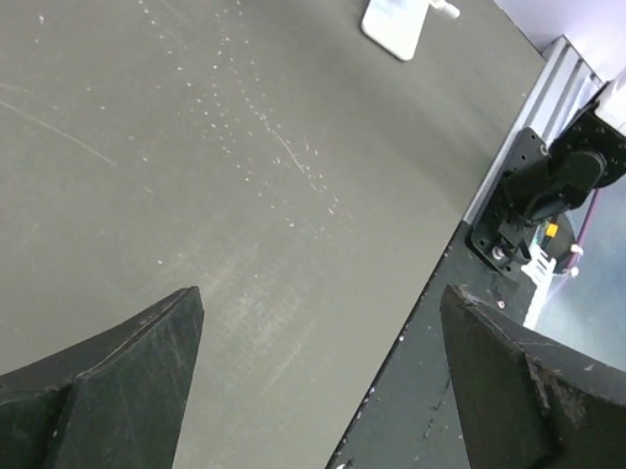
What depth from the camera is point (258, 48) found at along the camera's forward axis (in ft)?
1.426

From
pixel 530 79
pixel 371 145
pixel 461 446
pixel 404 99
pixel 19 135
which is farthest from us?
pixel 530 79

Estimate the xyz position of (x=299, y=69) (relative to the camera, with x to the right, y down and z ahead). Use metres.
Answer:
(-0.013, -0.153, 0.450)

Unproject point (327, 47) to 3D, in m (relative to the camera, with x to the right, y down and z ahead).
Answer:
(0.015, -0.184, 0.475)

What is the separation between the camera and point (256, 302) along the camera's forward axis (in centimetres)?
36.9

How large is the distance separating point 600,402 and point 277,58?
42.6 centimetres

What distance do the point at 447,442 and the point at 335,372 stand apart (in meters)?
0.121

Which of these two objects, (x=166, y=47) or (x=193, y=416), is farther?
(x=166, y=47)

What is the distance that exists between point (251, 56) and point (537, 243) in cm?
37.0

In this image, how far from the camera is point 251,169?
39.8 cm

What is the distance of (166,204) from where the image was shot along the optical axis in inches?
14.06

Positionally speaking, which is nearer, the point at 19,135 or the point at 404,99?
the point at 19,135

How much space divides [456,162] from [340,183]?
0.507 ft

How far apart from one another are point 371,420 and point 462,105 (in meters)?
0.359

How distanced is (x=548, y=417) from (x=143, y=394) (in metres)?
0.079

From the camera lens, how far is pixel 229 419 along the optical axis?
33.6 centimetres

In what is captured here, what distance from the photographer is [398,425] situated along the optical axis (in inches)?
15.45

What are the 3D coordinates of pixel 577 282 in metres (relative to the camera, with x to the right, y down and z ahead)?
(0.307, 0.055, 0.555)

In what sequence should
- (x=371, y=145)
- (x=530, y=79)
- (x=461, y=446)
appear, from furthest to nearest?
(x=530, y=79), (x=371, y=145), (x=461, y=446)

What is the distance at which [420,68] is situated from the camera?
53.1cm

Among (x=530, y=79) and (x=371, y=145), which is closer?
(x=371, y=145)

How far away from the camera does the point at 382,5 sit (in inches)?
20.25

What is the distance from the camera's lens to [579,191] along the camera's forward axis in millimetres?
440
